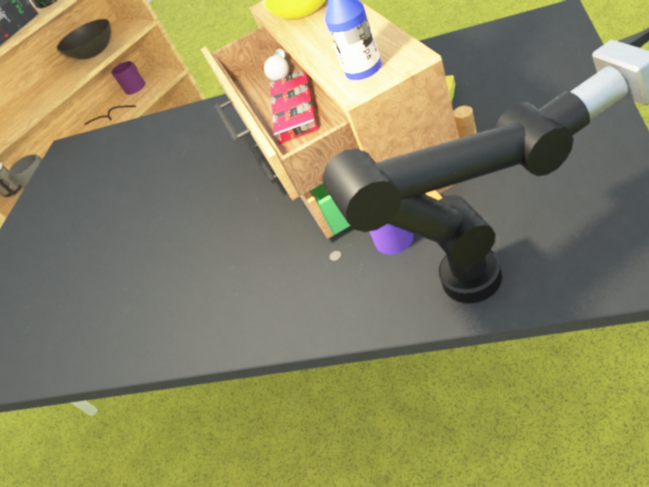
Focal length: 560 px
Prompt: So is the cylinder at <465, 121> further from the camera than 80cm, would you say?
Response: Yes

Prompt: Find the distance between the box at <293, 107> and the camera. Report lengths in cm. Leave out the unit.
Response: 107.3

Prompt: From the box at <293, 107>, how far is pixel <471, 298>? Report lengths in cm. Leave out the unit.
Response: 50.2

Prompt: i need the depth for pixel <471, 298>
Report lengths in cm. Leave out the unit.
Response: 82.7

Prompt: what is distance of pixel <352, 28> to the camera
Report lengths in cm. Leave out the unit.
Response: 82.7

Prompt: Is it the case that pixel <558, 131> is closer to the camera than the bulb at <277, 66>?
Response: Yes

